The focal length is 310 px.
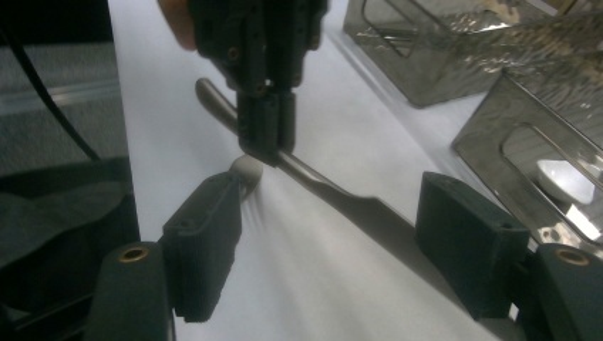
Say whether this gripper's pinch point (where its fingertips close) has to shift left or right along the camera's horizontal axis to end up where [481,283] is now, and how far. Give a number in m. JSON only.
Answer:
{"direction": "right", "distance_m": 0.034}

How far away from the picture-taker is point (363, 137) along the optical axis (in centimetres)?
26.0

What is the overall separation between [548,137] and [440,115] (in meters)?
0.108

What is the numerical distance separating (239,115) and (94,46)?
156.9 centimetres

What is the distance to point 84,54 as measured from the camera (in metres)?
1.315

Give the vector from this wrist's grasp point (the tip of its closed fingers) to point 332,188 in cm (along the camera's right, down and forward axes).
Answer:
(0.8, 0.3, 5.5)

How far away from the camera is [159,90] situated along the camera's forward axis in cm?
26.4

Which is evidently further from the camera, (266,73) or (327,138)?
(327,138)

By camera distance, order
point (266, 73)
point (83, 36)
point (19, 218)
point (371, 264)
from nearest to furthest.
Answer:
point (266, 73) < point (371, 264) < point (19, 218) < point (83, 36)

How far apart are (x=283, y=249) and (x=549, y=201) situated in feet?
0.573

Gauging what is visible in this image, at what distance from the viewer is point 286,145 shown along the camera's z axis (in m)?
0.179

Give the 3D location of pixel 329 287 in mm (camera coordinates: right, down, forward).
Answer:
(17, 69, 181)

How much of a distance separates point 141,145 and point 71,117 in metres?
1.152

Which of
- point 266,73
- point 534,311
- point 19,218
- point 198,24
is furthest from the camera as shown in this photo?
point 19,218

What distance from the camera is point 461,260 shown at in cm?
7.9

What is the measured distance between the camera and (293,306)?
0.566 ft

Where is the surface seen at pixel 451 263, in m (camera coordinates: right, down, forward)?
(0.041, 0.025, 0.083)

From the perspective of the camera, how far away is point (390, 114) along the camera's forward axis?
28.2 cm

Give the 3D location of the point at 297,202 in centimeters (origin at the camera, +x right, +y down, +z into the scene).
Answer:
(-0.2, 2.2, 21.4)

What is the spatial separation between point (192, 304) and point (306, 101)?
23.0 cm

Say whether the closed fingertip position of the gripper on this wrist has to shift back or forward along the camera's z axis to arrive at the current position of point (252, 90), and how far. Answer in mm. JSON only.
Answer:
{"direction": "forward", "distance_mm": 34}

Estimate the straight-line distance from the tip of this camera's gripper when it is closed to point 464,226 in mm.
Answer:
48

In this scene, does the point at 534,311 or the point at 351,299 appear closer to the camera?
the point at 534,311

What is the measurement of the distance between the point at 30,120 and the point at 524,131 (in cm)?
141.8

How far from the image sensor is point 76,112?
3.700 ft

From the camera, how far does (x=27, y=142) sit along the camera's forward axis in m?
1.025

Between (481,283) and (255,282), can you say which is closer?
(481,283)
